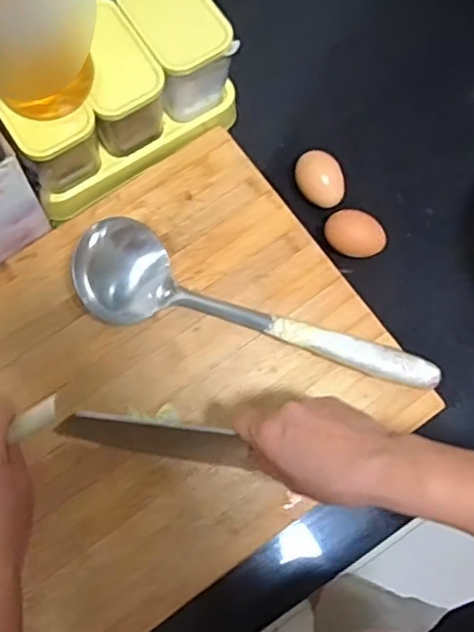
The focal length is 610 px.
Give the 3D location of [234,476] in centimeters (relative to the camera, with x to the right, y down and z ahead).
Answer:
(-0.3, 14.1, 51.6)

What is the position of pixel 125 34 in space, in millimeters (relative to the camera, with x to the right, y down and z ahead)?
(-96, -235, 534)

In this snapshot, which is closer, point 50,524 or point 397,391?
point 50,524

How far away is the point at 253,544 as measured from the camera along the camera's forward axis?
1.644 ft

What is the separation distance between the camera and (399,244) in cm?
60.5

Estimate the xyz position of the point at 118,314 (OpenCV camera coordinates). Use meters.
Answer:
(-0.104, 0.001, 0.522)

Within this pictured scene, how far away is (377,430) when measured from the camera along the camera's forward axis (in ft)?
1.366

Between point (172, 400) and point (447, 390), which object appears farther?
point (447, 390)

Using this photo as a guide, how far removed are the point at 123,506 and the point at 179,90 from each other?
0.369m

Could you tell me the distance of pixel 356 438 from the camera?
41.3 centimetres

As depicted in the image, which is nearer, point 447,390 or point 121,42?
point 121,42

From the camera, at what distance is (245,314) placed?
54.5cm

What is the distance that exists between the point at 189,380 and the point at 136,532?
0.452 ft

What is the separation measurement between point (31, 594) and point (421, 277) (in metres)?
0.449

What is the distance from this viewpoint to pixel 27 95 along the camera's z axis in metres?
0.421

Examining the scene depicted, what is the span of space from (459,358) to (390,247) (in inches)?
4.90

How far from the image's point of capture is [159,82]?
0.526m

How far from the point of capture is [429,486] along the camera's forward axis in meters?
0.373

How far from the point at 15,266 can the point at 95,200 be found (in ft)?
0.324

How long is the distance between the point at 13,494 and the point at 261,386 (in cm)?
23.6

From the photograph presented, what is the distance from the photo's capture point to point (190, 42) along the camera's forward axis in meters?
0.535
